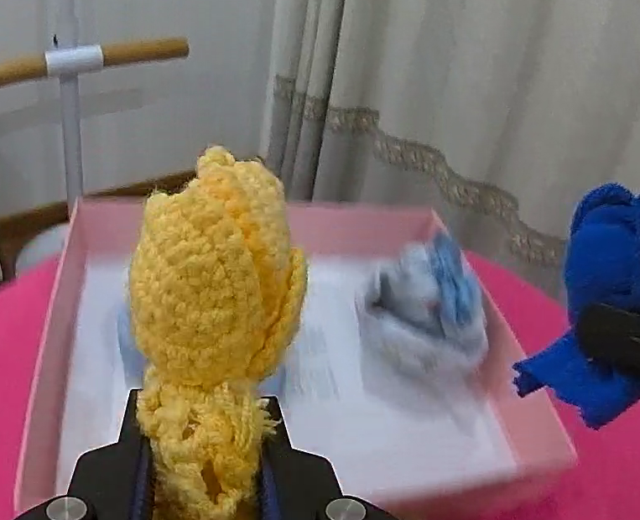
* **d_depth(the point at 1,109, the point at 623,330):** 114.2 cm
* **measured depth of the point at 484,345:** 33.7 cm
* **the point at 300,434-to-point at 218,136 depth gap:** 162.5 cm
